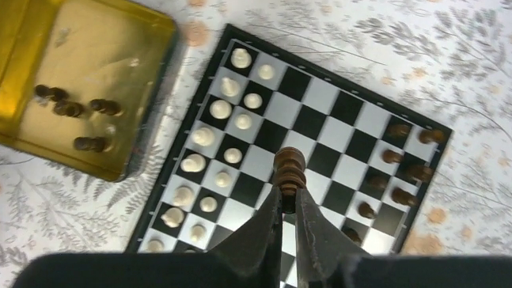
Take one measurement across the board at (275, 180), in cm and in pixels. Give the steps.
Physical span: about 27.8 cm
Edges: (175, 136), (404, 238)
Span in the image = sqrt((404 - 175)^2 + (238 - 136)^2) = 251 px
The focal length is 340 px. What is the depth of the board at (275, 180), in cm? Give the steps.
Distance = focal length * physical span / span in the image = 340 * 27.8 / 251 = 37.7 cm
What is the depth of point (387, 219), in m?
0.39
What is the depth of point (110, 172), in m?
0.37
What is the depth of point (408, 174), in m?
0.38
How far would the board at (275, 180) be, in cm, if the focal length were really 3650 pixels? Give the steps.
Distance = focal length * physical span / span in the image = 3650 * 27.8 / 251 = 404.3 cm
